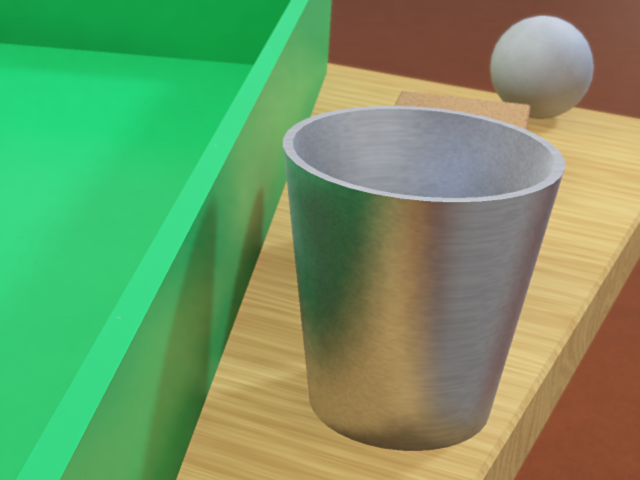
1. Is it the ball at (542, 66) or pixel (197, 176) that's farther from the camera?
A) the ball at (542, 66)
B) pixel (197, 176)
A
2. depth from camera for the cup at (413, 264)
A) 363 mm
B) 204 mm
A
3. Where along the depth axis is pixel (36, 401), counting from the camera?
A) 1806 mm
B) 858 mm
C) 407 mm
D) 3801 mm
C
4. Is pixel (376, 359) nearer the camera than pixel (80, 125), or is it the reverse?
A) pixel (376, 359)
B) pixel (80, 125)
A
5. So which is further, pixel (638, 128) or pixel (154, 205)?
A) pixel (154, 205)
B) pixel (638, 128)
B
